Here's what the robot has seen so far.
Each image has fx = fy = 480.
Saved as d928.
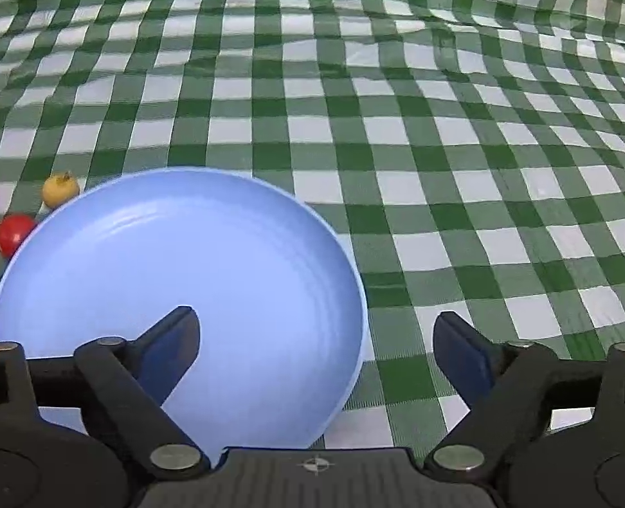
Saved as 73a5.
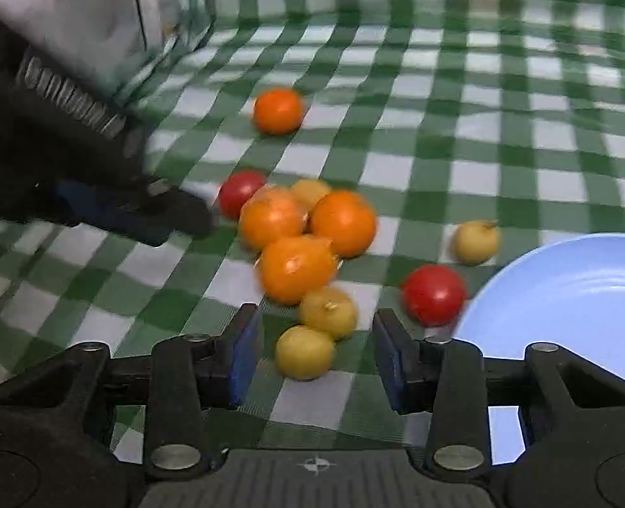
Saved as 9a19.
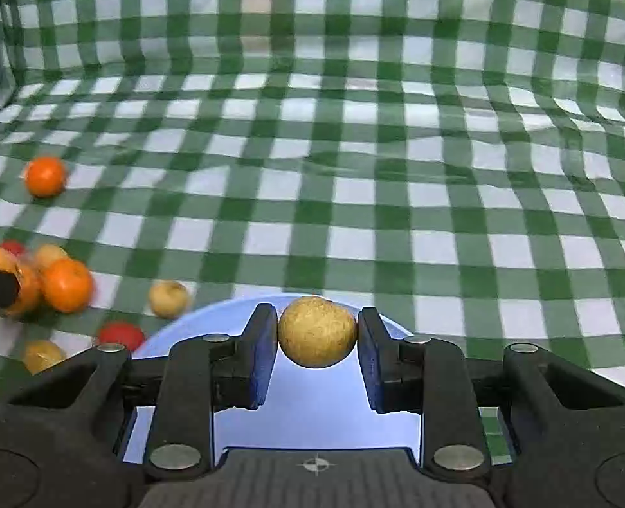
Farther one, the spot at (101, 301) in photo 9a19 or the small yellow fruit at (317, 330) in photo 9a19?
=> Of the spot at (101, 301) in photo 9a19 and the small yellow fruit at (317, 330) in photo 9a19, the more distant from the viewpoint is the spot at (101, 301) in photo 9a19.
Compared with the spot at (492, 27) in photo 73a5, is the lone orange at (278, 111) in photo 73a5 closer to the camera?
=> yes
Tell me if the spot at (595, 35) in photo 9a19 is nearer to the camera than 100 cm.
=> yes
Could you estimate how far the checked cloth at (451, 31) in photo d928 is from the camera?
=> The distance from the camera to the checked cloth at (451, 31) in photo d928 comes out to 46.5 cm.
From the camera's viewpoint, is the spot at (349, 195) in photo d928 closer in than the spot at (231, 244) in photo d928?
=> no
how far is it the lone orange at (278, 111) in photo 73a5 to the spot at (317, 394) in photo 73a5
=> The actual distance between the lone orange at (278, 111) in photo 73a5 and the spot at (317, 394) in photo 73a5 is close to 22.7 cm.
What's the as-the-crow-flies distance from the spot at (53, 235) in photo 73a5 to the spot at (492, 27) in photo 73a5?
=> The spot at (492, 27) in photo 73a5 lies at a distance from the spot at (53, 235) in photo 73a5 of about 48.0 cm.
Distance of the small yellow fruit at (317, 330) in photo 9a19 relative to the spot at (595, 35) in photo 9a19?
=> The direct distance between the spot at (595, 35) in photo 9a19 and the small yellow fruit at (317, 330) in photo 9a19 works out to 53.4 cm.
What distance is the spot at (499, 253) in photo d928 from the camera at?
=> Seen from the camera, the spot at (499, 253) in photo d928 lies at a depth of 31.1 cm.
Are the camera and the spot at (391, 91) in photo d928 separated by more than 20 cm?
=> yes
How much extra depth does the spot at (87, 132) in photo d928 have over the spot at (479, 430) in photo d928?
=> The front-to-back separation from the spot at (479, 430) in photo d928 back to the spot at (87, 132) in photo d928 is 28.4 cm.
